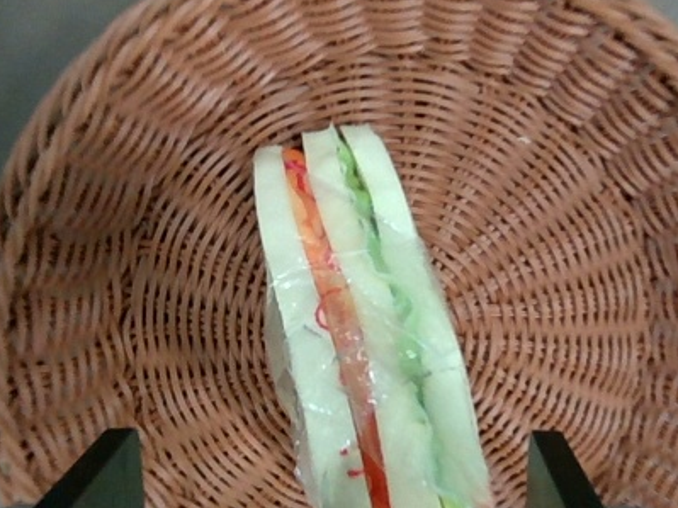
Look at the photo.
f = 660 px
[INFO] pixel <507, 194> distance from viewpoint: 260 mm.
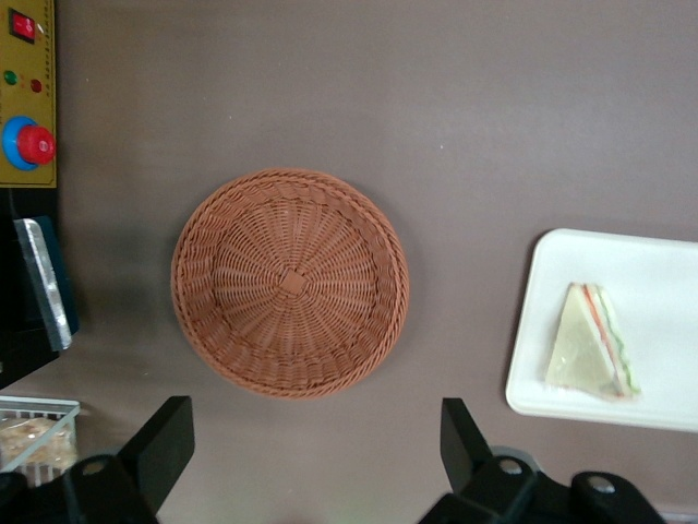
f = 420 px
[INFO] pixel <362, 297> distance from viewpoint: 560 mm.
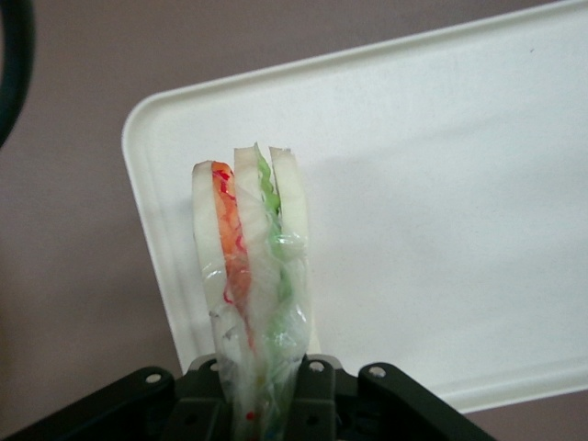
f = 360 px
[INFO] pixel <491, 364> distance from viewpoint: 267 mm.
